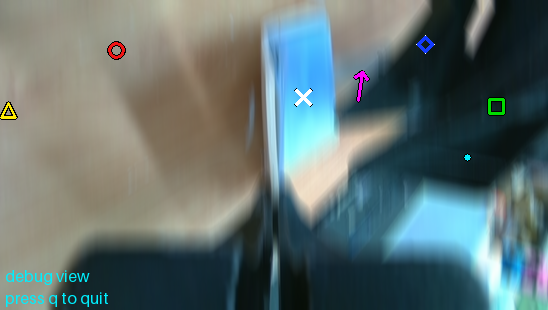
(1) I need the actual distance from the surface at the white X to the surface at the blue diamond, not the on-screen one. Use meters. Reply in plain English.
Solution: About 0.080 m.
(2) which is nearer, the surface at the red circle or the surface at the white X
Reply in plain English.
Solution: The surface at the red circle is the nearer one.
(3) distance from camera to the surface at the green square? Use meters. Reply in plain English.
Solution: Its depth is about 0.120 m.
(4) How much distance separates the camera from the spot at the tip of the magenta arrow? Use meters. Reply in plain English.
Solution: The depth is 0.233 m.
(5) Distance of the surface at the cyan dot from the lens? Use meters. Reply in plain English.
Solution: About 0.150 m from the camera.
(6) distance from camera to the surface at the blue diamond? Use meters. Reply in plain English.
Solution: Maybe 0.162 m.
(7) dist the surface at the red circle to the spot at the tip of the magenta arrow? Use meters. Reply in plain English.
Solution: Looks like 0.180 m.
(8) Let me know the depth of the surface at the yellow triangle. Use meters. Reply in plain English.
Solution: The surface at the yellow triangle sits about 0.111 m away.
